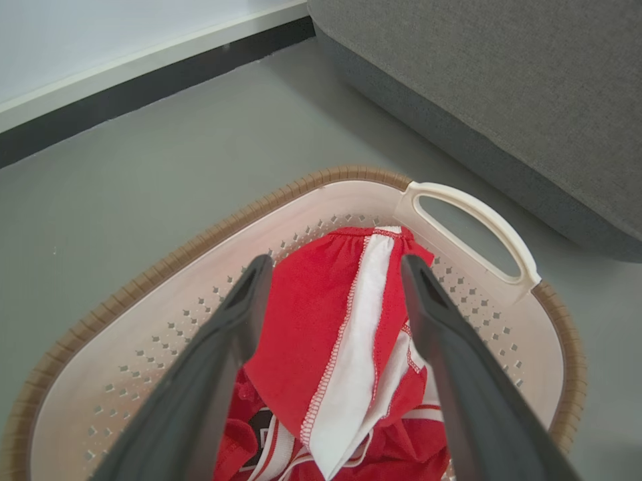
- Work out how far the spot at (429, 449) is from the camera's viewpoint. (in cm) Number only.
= 22
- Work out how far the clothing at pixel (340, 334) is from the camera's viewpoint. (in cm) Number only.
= 21
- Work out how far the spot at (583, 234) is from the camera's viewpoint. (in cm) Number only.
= 33
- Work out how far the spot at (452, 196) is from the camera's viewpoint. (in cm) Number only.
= 23
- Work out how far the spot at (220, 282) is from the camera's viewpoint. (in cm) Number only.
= 24
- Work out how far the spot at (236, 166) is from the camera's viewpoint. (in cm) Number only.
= 43
